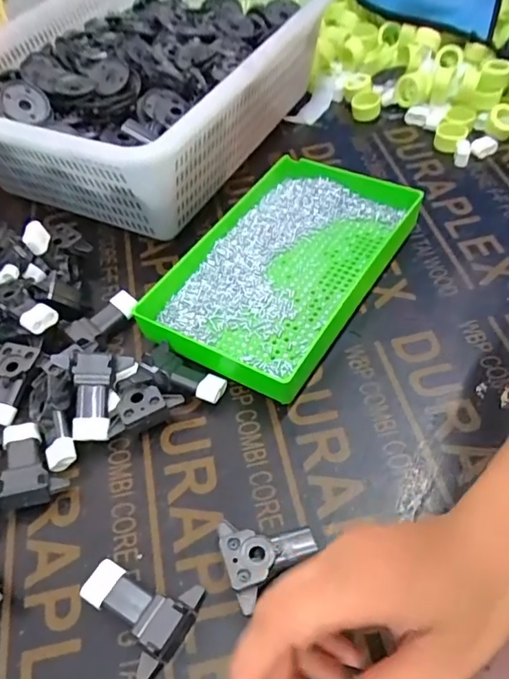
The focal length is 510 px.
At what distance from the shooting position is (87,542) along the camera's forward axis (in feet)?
1.086

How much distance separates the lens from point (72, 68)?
22.37 inches

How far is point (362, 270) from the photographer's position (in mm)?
459

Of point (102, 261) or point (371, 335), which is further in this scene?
point (102, 261)

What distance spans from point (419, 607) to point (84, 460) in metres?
0.270

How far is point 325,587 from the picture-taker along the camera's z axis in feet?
0.610

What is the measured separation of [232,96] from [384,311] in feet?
0.782

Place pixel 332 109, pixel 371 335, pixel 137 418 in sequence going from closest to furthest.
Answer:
pixel 137 418 → pixel 371 335 → pixel 332 109

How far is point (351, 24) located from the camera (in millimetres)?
684

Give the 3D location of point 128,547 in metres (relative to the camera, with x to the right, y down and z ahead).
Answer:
(-0.083, 0.139, 0.326)

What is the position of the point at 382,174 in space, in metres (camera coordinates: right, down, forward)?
(0.143, -0.178, 0.584)

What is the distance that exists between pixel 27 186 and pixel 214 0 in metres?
0.323

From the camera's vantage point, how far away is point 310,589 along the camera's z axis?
18.8cm

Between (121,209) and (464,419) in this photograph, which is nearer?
(464,419)

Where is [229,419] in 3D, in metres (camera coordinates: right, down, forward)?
(-0.019, 0.063, 0.384)

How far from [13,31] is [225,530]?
58.6 cm

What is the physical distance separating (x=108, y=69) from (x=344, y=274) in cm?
33.5

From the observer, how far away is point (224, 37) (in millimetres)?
596

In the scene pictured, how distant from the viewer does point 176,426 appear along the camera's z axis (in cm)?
38.3

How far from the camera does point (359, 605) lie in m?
0.179

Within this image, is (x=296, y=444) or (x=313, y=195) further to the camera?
(x=313, y=195)

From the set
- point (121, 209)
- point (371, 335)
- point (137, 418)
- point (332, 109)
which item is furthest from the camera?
point (332, 109)

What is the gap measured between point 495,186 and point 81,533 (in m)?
0.515
